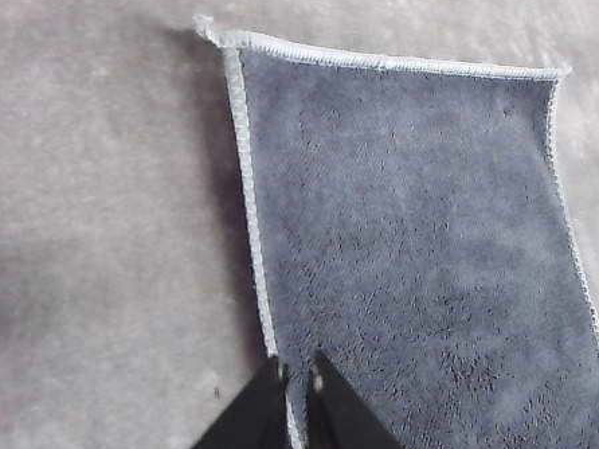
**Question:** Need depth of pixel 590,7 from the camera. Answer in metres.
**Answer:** The depth is 0.460 metres.

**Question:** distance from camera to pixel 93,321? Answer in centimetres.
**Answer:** Its depth is about 18.9 centimetres.

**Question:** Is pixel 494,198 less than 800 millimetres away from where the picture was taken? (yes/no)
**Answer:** yes

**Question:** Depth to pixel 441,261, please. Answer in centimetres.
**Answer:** 29.0 centimetres or so.

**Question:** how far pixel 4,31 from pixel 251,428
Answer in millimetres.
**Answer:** Looks like 163 millimetres.

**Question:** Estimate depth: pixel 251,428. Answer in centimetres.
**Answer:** 9.4 centimetres from the camera.

